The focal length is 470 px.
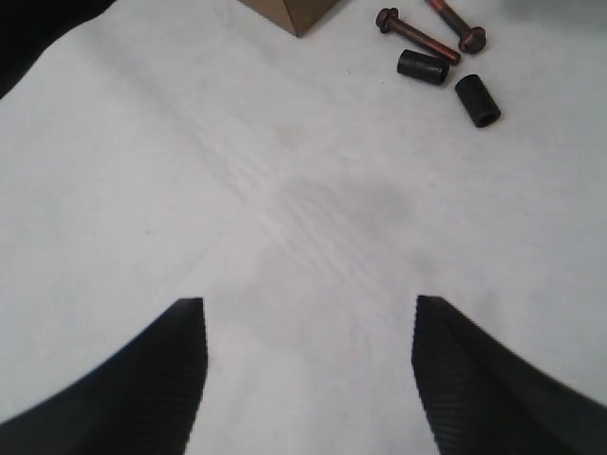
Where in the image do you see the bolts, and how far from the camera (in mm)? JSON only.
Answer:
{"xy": [417, 36], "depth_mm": 348}

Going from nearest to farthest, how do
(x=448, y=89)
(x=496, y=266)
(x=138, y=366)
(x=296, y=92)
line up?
1. (x=138, y=366)
2. (x=496, y=266)
3. (x=448, y=89)
4. (x=296, y=92)

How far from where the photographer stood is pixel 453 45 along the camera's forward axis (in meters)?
0.351

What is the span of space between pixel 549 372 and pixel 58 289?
0.330 m

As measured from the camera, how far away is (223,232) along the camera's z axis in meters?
0.336

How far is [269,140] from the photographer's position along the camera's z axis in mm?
357

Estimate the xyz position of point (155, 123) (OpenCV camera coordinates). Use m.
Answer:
(-0.125, -0.070, 0.395)

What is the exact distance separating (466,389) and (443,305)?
2.4 cm

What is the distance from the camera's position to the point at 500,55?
33.7cm

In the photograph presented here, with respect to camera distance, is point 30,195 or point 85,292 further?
point 30,195

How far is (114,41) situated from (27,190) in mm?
161

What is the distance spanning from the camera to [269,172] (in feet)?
1.134

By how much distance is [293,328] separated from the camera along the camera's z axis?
29.4 cm

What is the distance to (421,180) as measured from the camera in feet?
1.027

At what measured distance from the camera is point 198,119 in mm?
384

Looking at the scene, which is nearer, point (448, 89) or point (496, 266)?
point (496, 266)

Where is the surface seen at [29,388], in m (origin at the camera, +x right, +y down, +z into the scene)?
(-0.188, 0.125, 0.325)

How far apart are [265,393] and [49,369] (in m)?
0.159
